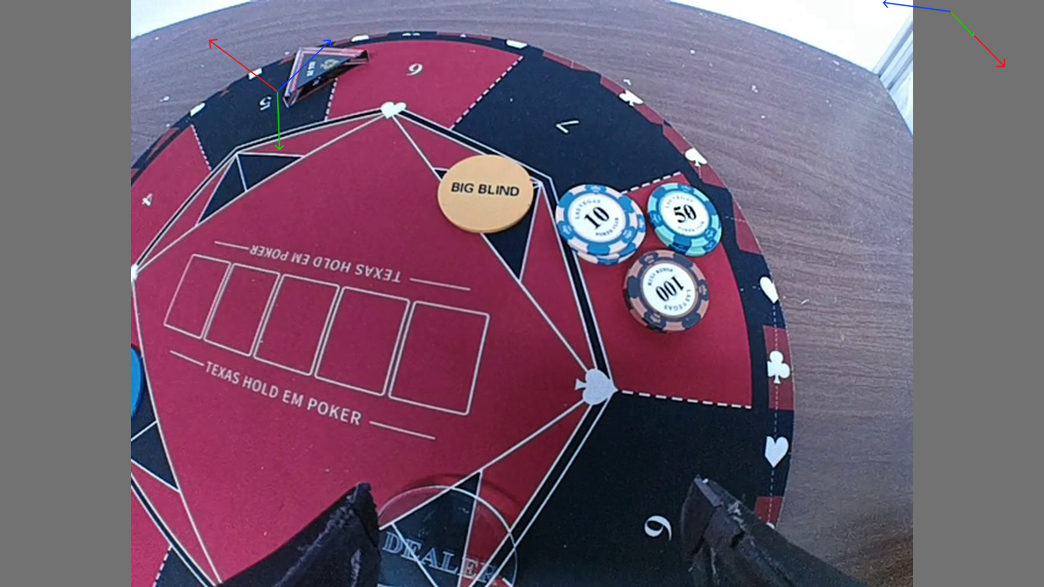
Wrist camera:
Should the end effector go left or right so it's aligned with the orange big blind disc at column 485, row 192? Left.
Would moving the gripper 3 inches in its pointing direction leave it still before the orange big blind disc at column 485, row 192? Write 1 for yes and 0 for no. 1
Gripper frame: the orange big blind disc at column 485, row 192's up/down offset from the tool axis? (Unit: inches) Up: 2.0 inches.
